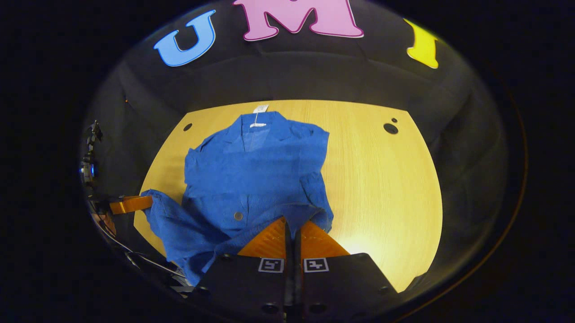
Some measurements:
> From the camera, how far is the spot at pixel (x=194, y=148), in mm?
448 mm
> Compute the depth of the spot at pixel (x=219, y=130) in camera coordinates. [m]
0.482 m
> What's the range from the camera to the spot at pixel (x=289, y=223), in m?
0.133 m
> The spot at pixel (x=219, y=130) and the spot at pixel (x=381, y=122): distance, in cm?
59.1 cm
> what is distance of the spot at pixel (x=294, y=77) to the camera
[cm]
41.6 cm
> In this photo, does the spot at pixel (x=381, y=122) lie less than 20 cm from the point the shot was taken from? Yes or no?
no
